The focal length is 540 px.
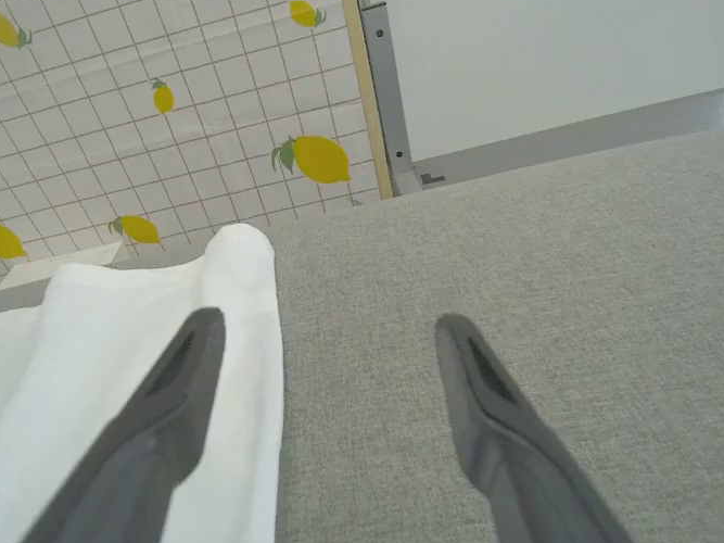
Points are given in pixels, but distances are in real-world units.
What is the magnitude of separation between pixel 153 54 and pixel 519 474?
2.655ft

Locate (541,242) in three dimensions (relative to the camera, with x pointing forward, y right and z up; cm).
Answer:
(28.5, 9.1, 1.4)

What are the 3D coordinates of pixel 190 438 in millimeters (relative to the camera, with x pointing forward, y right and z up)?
(81, -27, -26)

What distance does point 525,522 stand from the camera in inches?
2.80

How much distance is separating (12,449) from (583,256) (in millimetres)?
274

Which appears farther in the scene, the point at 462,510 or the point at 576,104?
the point at 576,104

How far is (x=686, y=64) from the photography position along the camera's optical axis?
1.00 meters

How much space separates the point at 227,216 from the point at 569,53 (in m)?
0.66

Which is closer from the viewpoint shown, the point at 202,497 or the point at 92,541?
the point at 92,541

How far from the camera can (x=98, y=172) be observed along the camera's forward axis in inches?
32.69

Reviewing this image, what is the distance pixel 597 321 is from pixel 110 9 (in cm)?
74.7

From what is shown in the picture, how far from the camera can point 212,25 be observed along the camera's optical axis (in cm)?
72.7

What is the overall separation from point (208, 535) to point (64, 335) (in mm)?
158

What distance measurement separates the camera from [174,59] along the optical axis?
0.75m

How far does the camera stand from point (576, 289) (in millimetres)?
248

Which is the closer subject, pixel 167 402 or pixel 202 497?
pixel 167 402

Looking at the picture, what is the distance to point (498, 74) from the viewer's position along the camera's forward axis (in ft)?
3.20

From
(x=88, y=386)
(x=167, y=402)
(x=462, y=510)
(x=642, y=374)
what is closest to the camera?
(x=167, y=402)

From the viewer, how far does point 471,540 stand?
161 mm

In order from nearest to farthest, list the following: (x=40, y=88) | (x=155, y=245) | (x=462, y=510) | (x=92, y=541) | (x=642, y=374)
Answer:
(x=92, y=541)
(x=462, y=510)
(x=642, y=374)
(x=40, y=88)
(x=155, y=245)

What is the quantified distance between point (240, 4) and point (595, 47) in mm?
620

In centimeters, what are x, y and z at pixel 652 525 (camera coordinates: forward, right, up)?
(15.8, 8.3, -7.2)

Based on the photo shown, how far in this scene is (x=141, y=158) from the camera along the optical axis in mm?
824
